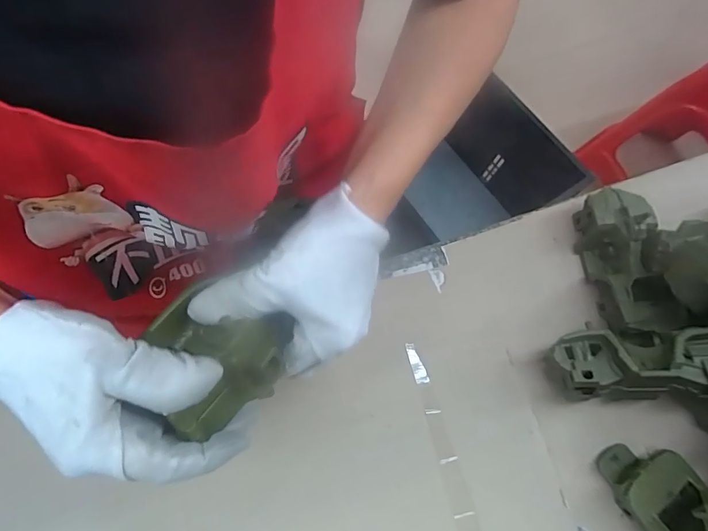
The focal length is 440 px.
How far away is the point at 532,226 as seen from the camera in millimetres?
579

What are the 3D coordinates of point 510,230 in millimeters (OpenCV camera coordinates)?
(196, -44, 576)

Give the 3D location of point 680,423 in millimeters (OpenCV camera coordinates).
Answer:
(362, 177, 525)

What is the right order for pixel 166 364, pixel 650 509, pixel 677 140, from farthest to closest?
1. pixel 677 140
2. pixel 650 509
3. pixel 166 364

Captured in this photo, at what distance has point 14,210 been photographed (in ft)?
0.589

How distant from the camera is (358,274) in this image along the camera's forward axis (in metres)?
0.254

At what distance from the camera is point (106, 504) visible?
16.90 inches

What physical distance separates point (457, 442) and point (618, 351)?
0.185 m

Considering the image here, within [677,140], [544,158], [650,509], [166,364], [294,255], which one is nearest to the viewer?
[166,364]

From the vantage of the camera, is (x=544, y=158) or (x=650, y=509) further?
(x=544, y=158)

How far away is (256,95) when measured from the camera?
0.537 feet

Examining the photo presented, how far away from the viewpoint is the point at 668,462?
0.455 m

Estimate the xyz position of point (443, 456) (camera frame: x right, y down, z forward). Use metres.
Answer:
(0.095, 0.205, 0.480)

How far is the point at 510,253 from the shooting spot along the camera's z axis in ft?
1.855

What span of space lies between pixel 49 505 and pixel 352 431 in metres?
0.322

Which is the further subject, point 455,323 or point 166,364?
point 455,323

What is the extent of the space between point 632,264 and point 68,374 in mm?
568

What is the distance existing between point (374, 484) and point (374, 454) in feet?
0.093

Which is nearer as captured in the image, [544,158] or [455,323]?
[455,323]

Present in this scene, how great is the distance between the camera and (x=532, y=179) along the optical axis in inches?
47.36

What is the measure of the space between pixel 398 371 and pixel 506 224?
235 millimetres

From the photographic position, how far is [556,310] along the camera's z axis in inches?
21.36

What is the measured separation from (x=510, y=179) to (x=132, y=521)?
118.3 centimetres
